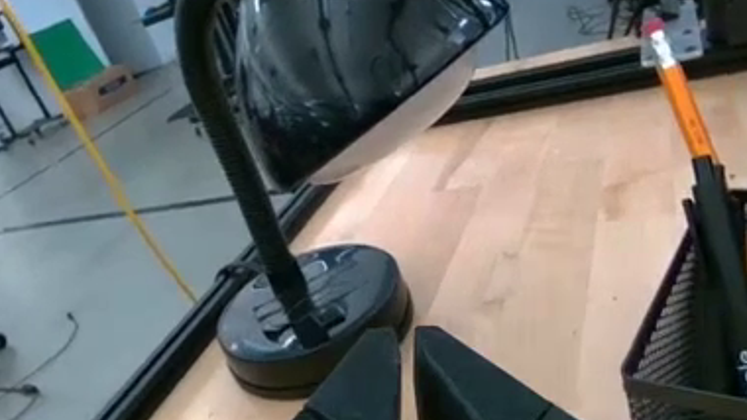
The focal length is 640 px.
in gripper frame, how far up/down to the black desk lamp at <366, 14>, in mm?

52 mm up

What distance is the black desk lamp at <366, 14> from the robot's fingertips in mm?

181 mm

